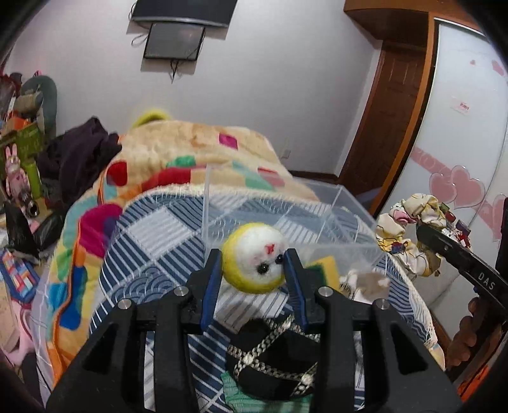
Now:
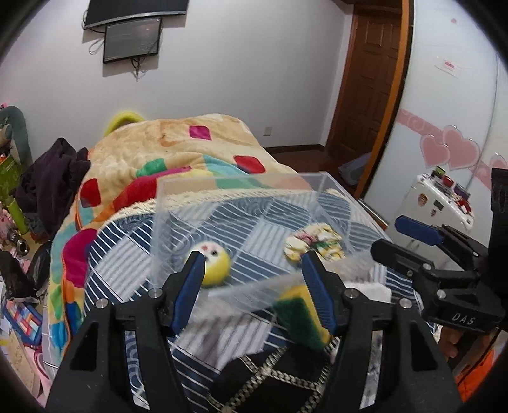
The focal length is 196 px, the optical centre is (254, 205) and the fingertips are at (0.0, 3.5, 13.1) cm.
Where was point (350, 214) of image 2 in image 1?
[357, 227]
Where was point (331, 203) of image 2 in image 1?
[343, 215]
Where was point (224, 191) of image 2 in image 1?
[252, 190]
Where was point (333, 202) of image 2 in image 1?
[344, 215]
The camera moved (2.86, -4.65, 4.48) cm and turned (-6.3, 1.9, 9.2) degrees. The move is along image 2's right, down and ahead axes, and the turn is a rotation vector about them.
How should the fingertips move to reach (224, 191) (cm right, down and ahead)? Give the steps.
Match in image 1: (252, 190)
Lens distortion: small
With the camera's turn undone = (252, 190) rotated by (6.3, -1.9, -9.2) degrees = (241, 169)
Shift in y = 169 - 191 = -22 px
Pixels from centre = 169 - 205 = -36 px
Depth = (focal length × move down - pixels from centre × move ahead) / shift = (196 × (-4.65) - (-36) × 4.48) / (-22) = (-911.4 - (-161.28)) / (-22) = -750.12 / (-22) = 34.1 cm
Right of the camera ≈ -5.4 cm
Down from the camera ≈ -2.5 cm
Offset = (right, down, depth) - fingertips = (-5.4, -2.5, 34.1) - (0.0, 3.5, 13.1) = (-5.4, -6.0, 21.0) cm
Is that point where the fingertips would close? no
